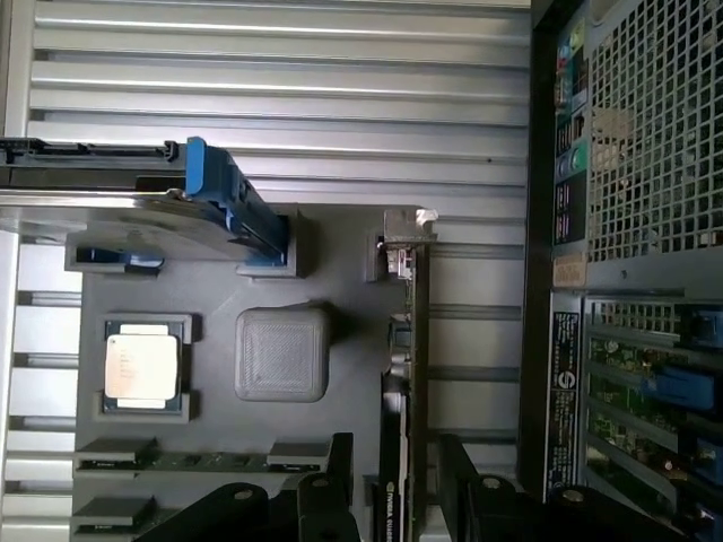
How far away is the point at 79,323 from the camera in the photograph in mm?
279

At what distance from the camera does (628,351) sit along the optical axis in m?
0.218

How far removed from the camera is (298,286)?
276 mm

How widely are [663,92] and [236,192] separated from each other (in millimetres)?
169

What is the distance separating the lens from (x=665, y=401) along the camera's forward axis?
15.8 centimetres

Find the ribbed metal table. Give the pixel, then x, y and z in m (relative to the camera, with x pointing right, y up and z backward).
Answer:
(284,68), at (-0.050, 0.136, -0.290)

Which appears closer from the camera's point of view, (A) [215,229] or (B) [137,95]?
(A) [215,229]

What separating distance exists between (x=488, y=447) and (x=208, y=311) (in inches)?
7.64

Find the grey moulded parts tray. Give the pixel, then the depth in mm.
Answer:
[216, 296], 275 mm

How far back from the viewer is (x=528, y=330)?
26.9 cm

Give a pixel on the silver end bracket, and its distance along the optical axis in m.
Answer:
(415, 328), 0.209 m

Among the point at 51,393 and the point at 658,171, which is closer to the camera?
the point at 658,171

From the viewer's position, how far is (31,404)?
0.914 feet

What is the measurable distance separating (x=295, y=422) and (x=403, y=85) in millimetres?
226

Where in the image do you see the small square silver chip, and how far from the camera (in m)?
(141, 368), 0.258 m

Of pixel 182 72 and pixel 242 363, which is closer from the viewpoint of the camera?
pixel 242 363

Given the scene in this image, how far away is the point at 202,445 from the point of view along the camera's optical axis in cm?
27.0

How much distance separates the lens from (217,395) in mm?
272

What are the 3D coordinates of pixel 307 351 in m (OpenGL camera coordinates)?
(-0.016, -0.023, -0.135)

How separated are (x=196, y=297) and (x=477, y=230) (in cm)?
18.2

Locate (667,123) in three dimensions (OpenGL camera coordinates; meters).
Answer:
(0.120, 0.060, -0.173)
